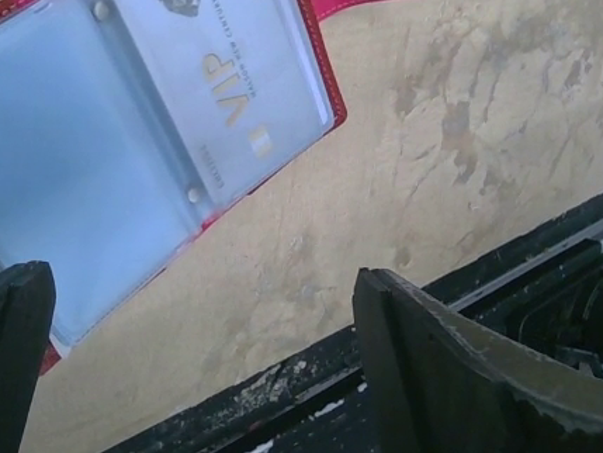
**Under 5 in from my fingertips to the pale grey-white credit card at (227, 58)?
(1) Yes (2) No**
(1)

